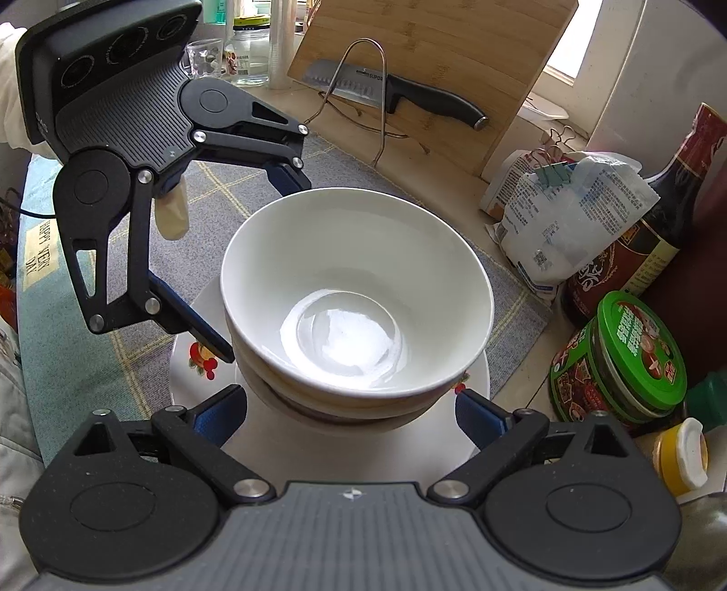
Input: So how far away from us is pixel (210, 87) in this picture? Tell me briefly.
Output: Seen from the camera, pixel (210, 87) lies at a depth of 180 mm.
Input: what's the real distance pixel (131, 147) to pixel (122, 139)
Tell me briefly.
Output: A string stretched from pixel (131, 147) to pixel (122, 139) would measure 8 mm.
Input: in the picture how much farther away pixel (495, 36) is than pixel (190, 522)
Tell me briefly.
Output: The difference in camera distance, pixel (495, 36) minus pixel (190, 522), is 198 mm.
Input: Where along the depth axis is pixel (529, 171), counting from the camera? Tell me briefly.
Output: Pixel (529, 171) appears at a camera distance of 300 mm.
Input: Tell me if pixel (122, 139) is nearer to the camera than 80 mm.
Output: No.
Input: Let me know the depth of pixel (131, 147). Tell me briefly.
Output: Pixel (131, 147) sits 147 mm from the camera.
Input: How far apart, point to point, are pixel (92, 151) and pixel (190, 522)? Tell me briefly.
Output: The estimated distance from pixel (190, 522) to pixel (92, 151) is 192 mm.
